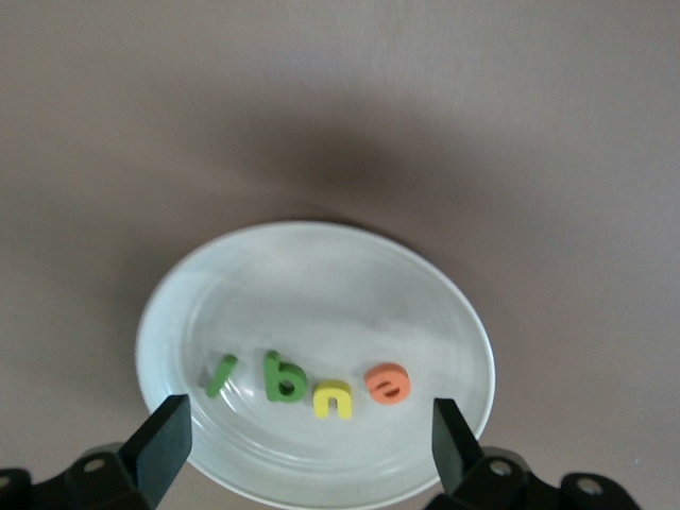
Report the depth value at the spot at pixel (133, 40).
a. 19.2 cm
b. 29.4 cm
a. 19.2 cm
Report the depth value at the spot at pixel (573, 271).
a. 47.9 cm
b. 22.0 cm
b. 22.0 cm
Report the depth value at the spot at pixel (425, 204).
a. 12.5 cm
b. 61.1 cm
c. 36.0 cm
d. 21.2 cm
d. 21.2 cm
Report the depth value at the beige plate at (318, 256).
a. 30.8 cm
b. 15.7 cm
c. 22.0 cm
c. 22.0 cm
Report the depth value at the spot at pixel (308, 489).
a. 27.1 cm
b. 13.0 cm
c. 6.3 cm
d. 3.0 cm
a. 27.1 cm
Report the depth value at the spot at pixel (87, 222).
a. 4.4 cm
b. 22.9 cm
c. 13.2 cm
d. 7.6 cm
b. 22.9 cm
